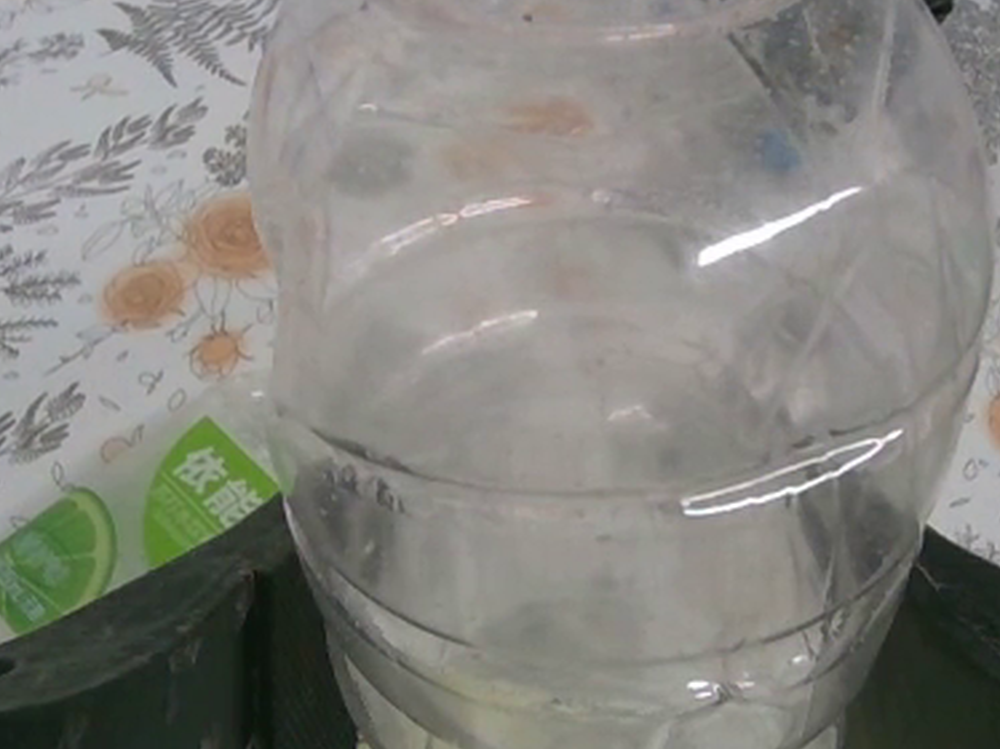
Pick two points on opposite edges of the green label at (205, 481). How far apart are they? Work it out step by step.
Real size ~ 3.2 cm
Opposite edges: (144, 527), (243, 453)
Apparent size = sqrt((243 - 144)**2 + (527 - 453)**2) = 124 px
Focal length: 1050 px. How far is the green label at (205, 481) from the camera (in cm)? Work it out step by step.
Depth = focal length * real size / apparent size = 1050 * 3.2 / 124 = 27.1 cm
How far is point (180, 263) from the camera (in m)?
0.39
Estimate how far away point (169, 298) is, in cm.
38.2
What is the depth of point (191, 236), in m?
0.40
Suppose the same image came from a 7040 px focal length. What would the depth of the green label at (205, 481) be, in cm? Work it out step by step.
Depth = focal length * real size / apparent size = 7040 * 3.2 / 124 = 181.7 cm
